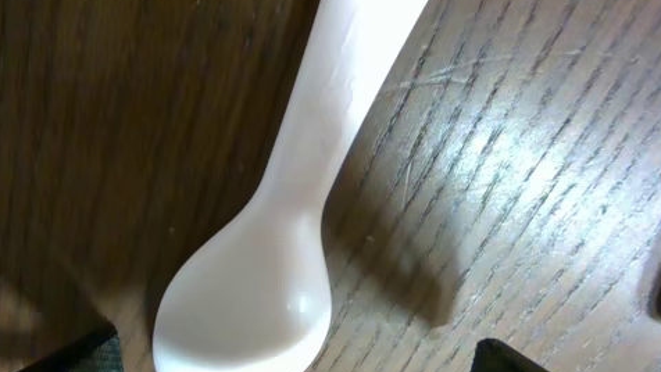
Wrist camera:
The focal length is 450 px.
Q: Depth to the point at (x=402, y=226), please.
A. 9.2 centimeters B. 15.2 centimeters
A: A.
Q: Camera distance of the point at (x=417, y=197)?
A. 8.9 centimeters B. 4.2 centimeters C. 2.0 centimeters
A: A.
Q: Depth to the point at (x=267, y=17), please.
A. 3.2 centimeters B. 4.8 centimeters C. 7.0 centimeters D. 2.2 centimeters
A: C.
